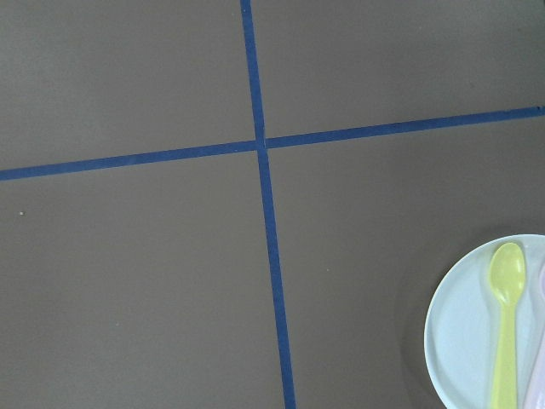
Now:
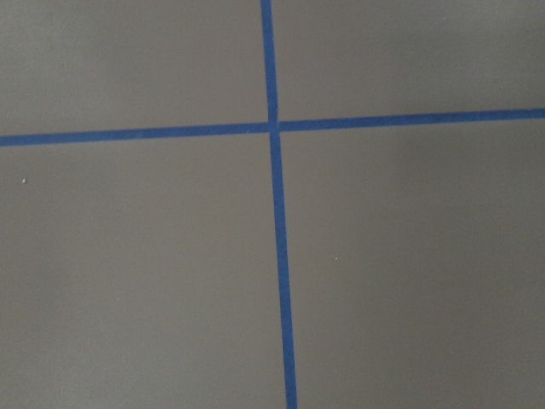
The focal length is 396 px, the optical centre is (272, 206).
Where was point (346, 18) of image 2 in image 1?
[325, 35]
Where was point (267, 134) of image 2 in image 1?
[255, 152]
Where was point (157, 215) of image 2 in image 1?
[152, 237]
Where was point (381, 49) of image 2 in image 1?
[361, 63]
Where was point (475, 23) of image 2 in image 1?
[451, 32]
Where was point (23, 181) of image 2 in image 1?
[21, 213]
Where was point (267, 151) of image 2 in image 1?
[256, 168]
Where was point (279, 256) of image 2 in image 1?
[274, 271]
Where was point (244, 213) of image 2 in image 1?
[237, 230]
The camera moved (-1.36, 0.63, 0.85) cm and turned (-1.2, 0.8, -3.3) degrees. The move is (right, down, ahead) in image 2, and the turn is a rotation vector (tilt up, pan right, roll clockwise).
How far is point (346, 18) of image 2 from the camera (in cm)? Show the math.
Match in image 1: (325, 35)
Lens distortion: small
Corrected for the turn = (325, 35) rotated by (1.2, -0.8, 3.3) degrees = (330, 29)
Parallax in x = 330 − 346 = -16 px
Pixels from centre = 330 − 272 = 58 px
Depth = (focal length × move right − pixels from centre × move ahead) / parallax = (396 × (-1.36) − 58 × 0.85) / (-16) = (-538.56 − 49.3) / (-16) = -587.86 / (-16) = 36.7 cm
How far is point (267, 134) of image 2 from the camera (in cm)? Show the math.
Match in image 1: (255, 152)
Lens distortion: small
Corrected for the turn = (255, 152) rotated by (1.2, -0.8, 3.3) degrees = (253, 142)
Parallax in x = 253 − 267 = -14 px
Pixels from centre = 253 − 272 = -19 px
Depth = (focal length × move right − pixels from centre × move ahead) / parallax = (396 × (-1.36) − (-19) × 0.85) / (-14) = (-538.56 − (-16.15)) / (-14) = -522.41 / (-14) = 37.3 cm
